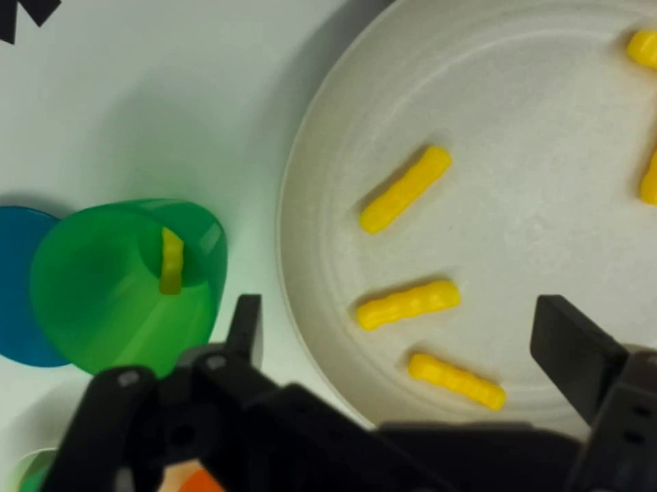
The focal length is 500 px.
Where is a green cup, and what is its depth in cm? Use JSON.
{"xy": [111, 322], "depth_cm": 24.4}
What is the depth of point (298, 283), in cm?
25.1
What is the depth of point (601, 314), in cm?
26.2
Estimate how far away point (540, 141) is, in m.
0.239
